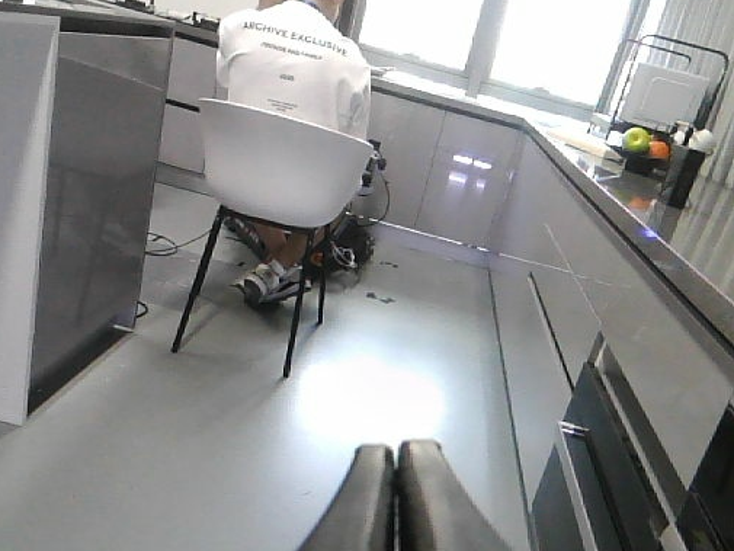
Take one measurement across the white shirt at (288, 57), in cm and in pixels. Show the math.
Physical span ≈ 44.5 cm
Edges: (219, 38), (370, 81)
Apparent span = √((370 − 219)² + (81 − 38)²) = 157 px
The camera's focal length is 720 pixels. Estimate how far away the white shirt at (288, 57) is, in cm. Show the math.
Distance = focal length × physical span / apparent span = 720 × 44.5 / 157 = 204.1 cm
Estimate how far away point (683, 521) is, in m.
0.887
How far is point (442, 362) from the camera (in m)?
2.635
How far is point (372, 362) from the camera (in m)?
2.485
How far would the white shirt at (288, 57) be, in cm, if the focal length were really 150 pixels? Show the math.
Distance = focal length × physical span / apparent span = 150 × 44.5 / 157 = 42.5 cm
